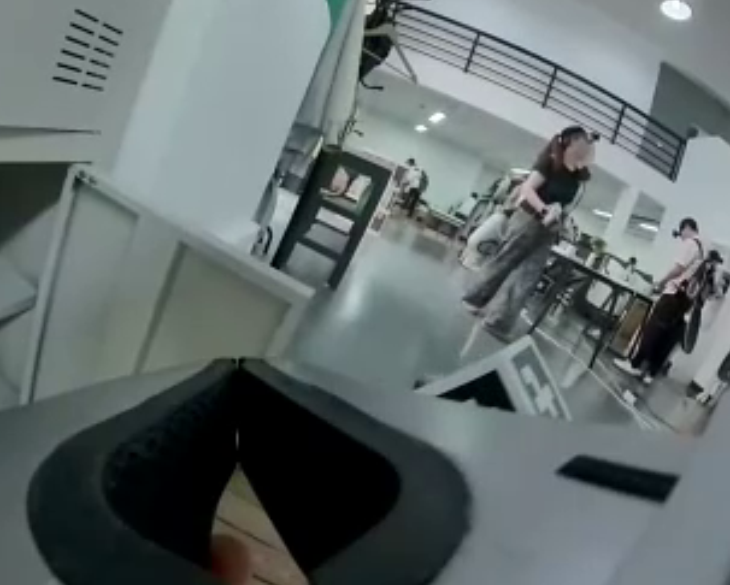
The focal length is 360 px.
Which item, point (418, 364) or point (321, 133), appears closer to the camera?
point (321, 133)

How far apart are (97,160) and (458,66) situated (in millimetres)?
6711

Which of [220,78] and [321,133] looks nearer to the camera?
[220,78]

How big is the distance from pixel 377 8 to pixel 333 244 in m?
1.427

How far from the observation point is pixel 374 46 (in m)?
1.257

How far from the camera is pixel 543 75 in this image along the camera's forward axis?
558.1 centimetres

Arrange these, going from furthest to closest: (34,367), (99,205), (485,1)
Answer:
(485,1)
(34,367)
(99,205)

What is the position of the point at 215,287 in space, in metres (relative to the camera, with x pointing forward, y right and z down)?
(0.279, -0.117, 0.000)

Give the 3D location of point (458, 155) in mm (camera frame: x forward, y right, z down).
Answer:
(5699, 1576, -2081)

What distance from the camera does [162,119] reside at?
0.988 ft

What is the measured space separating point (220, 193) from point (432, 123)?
5.968 m

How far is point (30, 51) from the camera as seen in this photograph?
133 millimetres

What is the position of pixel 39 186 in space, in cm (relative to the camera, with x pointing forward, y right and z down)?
(29.7, -37.2, -10.3)

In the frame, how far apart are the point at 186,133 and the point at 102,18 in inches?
6.86

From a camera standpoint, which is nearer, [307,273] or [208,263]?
[208,263]

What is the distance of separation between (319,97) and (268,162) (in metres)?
0.415

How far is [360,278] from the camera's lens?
106.05 inches

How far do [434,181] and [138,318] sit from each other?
5.771 meters

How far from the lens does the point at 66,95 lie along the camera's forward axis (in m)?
0.187

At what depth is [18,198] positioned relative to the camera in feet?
0.996

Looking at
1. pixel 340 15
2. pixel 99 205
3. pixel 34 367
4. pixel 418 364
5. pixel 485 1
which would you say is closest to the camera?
pixel 99 205

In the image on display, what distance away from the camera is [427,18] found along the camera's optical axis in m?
5.231

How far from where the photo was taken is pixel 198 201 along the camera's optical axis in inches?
19.07
